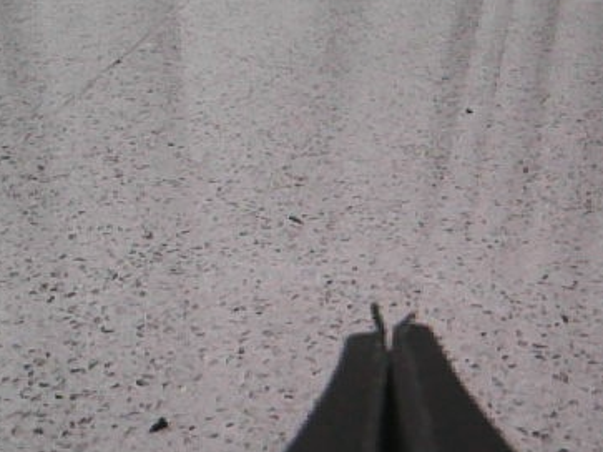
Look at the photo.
Would you say point x=236, y=226 or point x=572, y=417 is farther from the camera? -> point x=236, y=226
Depth estimate for point x=254, y=368, please. Use cm. Leave out the unit. -> 22.8
distance from camera to point x=269, y=399 in cm? Leave out the unit. -> 21.8
